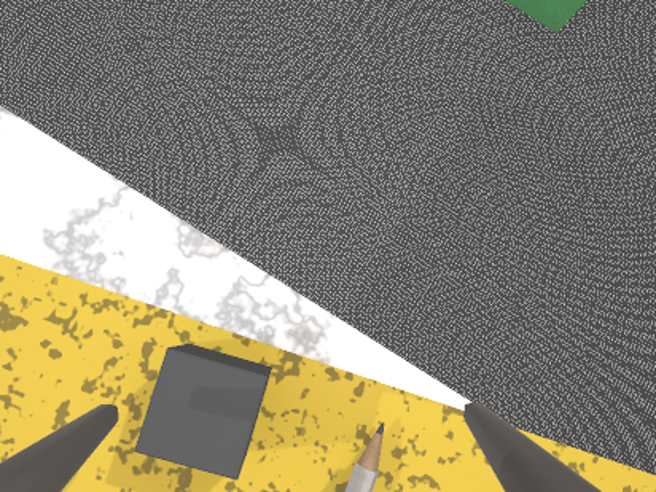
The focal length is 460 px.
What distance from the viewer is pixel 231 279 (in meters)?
0.183

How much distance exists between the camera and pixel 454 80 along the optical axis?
3.763 ft

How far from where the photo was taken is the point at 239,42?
1119 mm

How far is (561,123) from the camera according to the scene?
1.151 m

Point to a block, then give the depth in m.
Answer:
(204, 410), 0.141 m

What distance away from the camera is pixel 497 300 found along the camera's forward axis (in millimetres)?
1063

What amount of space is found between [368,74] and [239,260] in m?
1.040

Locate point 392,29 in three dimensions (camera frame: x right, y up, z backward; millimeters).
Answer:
(152, 513, -1156)

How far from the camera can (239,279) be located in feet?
0.600

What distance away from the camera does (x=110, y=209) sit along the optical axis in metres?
0.183

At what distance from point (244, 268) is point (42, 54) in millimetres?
1169

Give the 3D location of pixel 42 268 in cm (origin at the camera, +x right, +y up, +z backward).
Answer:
(-11.2, -0.9, -17.7)

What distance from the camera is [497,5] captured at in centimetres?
119.0
